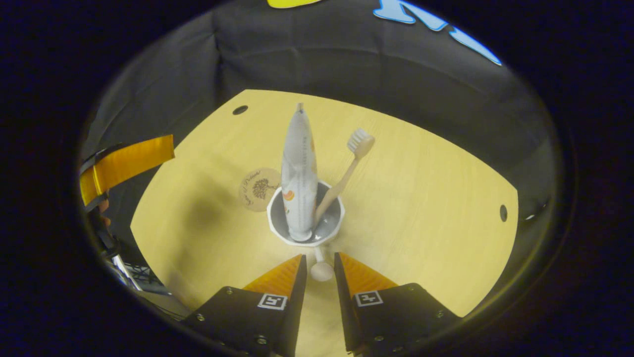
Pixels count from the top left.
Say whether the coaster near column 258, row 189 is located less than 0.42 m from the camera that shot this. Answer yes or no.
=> yes
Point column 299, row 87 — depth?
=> About 0.554 m from the camera.
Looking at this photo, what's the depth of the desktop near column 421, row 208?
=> 0.239 m or so.
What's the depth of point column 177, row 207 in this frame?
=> I'd say 0.300 m.
